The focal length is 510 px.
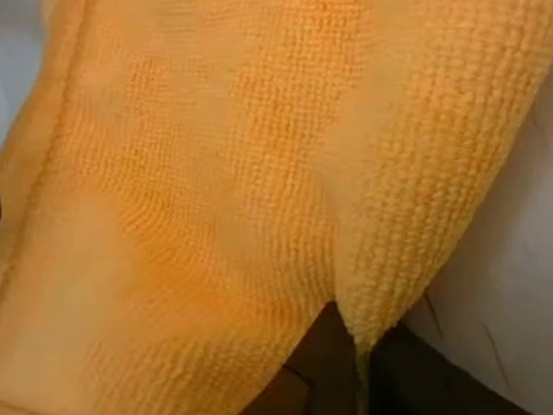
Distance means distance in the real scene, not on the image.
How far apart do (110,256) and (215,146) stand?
49mm

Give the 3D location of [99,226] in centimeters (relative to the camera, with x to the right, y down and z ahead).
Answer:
(-5.3, 0.6, 15.8)

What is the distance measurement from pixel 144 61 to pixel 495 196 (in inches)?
4.29

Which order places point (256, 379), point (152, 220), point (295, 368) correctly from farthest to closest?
point (152, 220) → point (256, 379) → point (295, 368)

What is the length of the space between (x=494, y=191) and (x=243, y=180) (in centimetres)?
5.8

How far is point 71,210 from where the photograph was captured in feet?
0.55

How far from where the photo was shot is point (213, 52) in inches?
5.31

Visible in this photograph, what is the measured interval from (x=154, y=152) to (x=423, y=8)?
0.287 ft

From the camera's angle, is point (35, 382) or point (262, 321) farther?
point (35, 382)

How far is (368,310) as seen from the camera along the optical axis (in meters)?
0.09

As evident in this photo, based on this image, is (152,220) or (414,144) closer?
(414,144)

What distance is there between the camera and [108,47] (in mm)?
165

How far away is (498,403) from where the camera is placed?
0.06 meters

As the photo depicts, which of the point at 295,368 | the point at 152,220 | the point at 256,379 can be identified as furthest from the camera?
the point at 152,220

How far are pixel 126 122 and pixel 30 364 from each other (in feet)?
0.27

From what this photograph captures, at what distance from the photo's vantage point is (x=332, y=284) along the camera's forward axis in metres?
0.11

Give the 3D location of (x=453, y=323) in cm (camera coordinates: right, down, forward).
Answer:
(3.3, 2.2, 9.2)

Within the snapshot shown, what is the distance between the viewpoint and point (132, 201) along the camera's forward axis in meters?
0.15

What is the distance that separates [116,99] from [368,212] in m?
0.10

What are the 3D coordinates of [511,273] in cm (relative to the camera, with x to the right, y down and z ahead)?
(4.1, 1.2, 8.6)

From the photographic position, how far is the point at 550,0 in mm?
78

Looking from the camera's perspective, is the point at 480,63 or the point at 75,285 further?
the point at 75,285

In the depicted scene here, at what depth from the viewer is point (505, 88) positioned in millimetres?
81
